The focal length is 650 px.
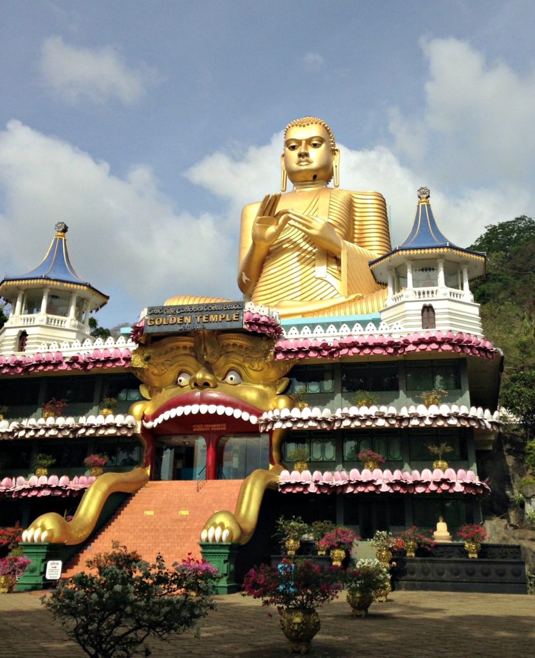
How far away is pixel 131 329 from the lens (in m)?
27.3

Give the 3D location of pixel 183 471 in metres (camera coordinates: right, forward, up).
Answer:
(-3.50, 26.97, -5.94)

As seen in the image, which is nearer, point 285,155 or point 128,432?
point 128,432

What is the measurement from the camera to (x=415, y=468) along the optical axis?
24.3 metres

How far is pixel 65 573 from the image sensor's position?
65.0 feet

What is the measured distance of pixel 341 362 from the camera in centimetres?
2620

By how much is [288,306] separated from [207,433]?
7.42 metres

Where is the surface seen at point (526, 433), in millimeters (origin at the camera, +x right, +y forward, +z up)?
(14057, 35062, -5661)

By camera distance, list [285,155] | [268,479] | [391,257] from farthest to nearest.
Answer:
[285,155]
[391,257]
[268,479]

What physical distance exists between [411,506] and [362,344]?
6.22m

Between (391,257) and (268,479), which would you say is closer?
(268,479)

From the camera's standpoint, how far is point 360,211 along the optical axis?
119 feet

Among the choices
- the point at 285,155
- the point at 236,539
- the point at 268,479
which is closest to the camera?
the point at 236,539

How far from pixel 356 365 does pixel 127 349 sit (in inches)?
368

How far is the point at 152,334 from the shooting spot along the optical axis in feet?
84.3

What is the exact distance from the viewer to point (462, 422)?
22766 mm

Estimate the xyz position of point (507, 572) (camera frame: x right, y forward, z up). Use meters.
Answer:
(7.18, 19.39, -7.31)

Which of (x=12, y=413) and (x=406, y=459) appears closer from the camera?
(x=406, y=459)

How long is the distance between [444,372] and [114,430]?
1315cm

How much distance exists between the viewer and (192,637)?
11.3 m

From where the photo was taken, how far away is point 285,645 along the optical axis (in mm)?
10211

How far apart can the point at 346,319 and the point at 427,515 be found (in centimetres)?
894

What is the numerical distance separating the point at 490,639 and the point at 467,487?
467 inches
